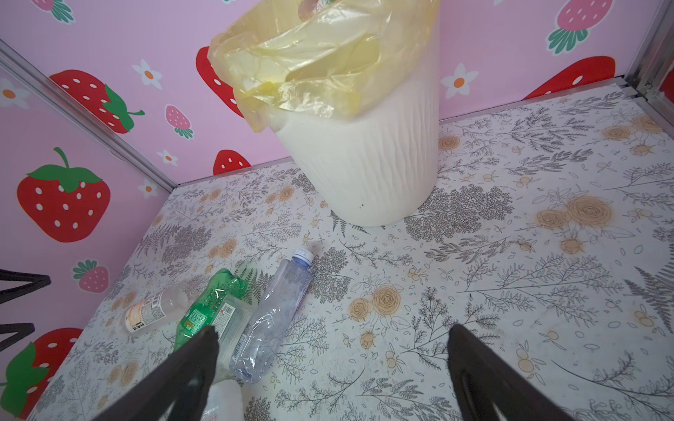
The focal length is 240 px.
Question: please estimate depth for the surface at (368,56)
(in cm)
Answer: 20

Question: I'm trying to tell which is farther from the camera, the surface at (99,59) or the surface at (335,95).
Answer: surface at (99,59)

Question: How much deeper does the surface at (218,176) sit in the image than the surface at (549,323), in cm?
Answer: 49

Question: Straight-line distance, the surface at (192,151) to the surface at (368,56), in cm?
Answer: 69

Question: Guess how far the surface at (192,151) is from the lens. (in cm)
Answer: 72

Question: Give the depth of the surface at (465,75) relative to the camera. (in cm)
Answer: 45

